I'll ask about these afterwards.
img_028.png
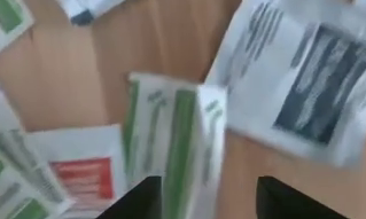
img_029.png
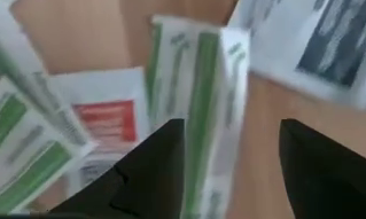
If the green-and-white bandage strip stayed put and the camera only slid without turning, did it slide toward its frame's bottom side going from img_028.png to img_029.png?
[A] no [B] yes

B

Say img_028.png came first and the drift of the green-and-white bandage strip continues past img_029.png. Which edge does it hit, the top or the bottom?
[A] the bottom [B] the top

B

